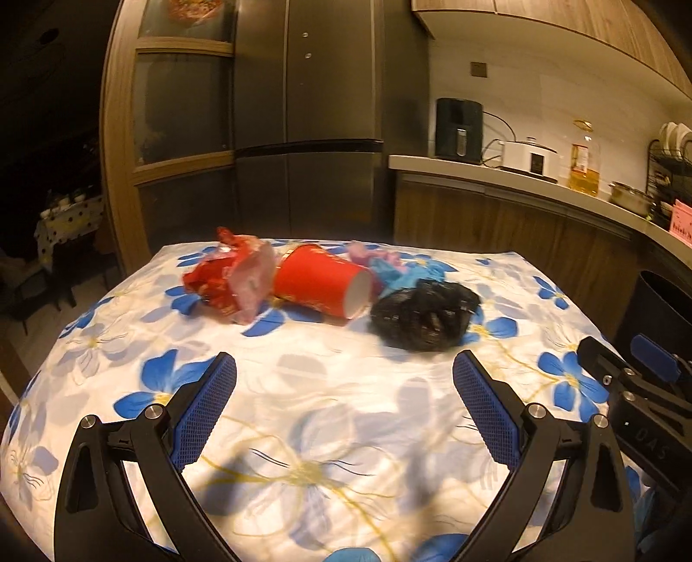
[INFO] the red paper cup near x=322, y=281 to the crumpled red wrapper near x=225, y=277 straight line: 94 mm
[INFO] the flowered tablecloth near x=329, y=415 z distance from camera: 168 mm
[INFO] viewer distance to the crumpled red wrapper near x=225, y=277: 237 mm
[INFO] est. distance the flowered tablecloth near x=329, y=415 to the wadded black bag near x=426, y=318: 110 mm
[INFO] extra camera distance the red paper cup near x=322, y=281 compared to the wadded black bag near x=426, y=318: 38 mm
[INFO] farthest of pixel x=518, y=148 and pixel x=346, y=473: Pixel x=518, y=148
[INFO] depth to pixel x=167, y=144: 854 mm
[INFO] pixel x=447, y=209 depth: 849 mm
